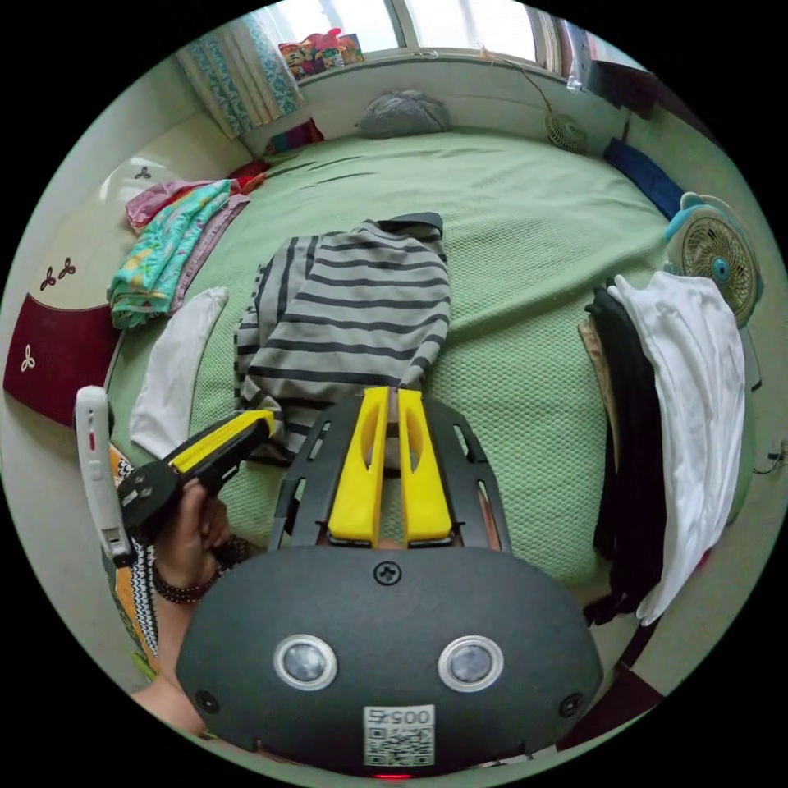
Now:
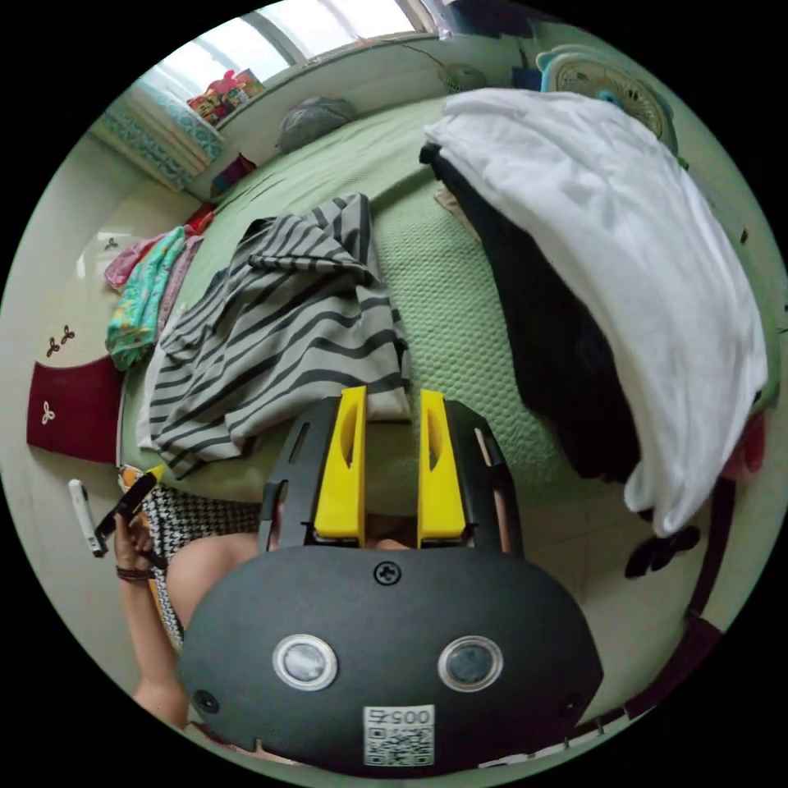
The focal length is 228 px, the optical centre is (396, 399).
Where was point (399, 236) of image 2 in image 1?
[548, 369]
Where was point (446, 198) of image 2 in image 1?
[590, 342]
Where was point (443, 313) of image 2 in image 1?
[570, 471]
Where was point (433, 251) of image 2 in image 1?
[574, 404]
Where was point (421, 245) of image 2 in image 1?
[566, 391]
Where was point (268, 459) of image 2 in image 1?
hidden
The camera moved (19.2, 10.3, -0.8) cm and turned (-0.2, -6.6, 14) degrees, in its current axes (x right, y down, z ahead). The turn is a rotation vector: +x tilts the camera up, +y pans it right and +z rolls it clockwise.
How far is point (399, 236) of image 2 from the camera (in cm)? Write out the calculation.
In image 1: (548, 369)
Lens distortion: too large to triangulate
Depth ≈ 22.5 cm
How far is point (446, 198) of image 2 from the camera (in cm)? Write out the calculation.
In image 1: (590, 342)
Lens distortion: too large to triangulate
Depth ≈ 20.8 cm
